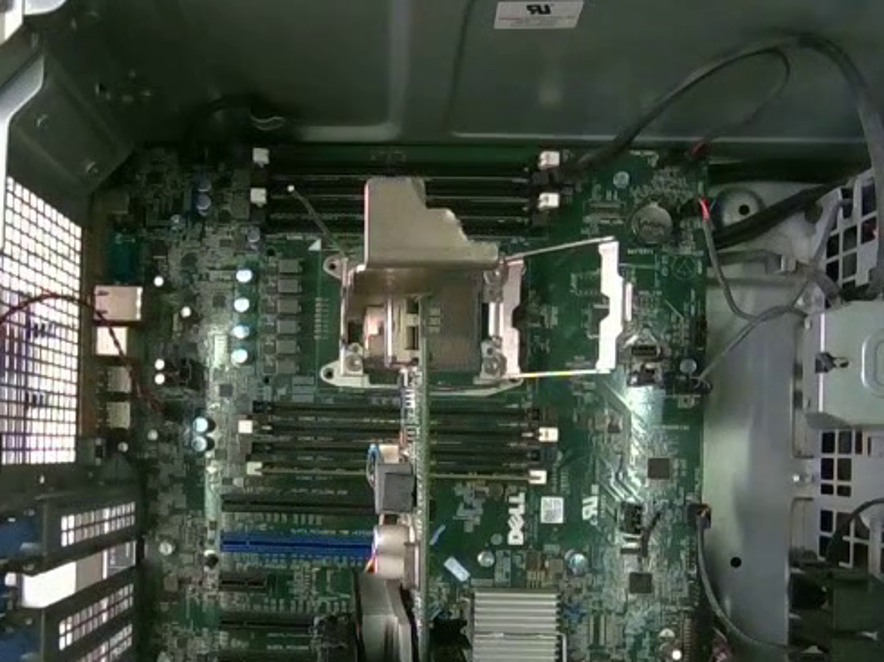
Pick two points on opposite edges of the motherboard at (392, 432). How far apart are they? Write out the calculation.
True span ≈ 30.1 cm
Edge pixels: (107, 432), (700, 432)
Apparent span = 700 − 107 = 593 px
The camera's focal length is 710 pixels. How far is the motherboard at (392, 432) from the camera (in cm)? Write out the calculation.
Depth = focal length × true span / apparent span = 710 × 30.1 / 593 = 36.0 cm
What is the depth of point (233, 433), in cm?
37.1
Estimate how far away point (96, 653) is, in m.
0.317
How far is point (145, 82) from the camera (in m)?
0.314
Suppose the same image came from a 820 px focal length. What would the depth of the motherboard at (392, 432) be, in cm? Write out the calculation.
Depth = focal length × true span / apparent span = 820 × 30.1 / 593 = 41.6 cm
